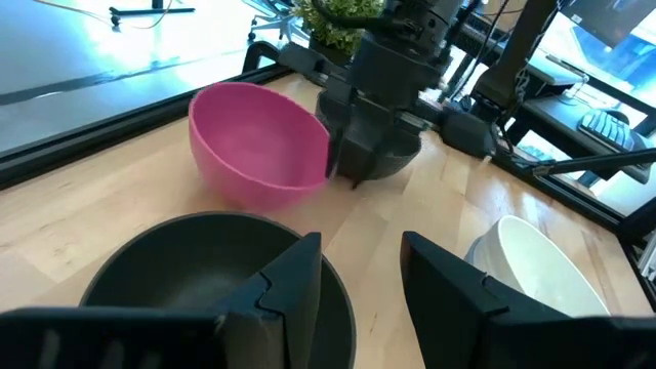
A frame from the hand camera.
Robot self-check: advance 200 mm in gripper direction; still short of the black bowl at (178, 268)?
No
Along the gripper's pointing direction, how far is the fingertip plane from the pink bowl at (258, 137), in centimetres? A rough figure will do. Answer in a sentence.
The approach-axis offset between the TCP and the pink bowl at (258, 137) is 28 cm.
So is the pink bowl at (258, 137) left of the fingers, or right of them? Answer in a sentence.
Horizontally, the pink bowl at (258, 137) is offset from the gripper to the left.
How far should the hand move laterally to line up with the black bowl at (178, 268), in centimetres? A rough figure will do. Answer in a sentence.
Laterally, the black bowl at (178, 268) lies away from the gripper tips by 12 cm to the left.
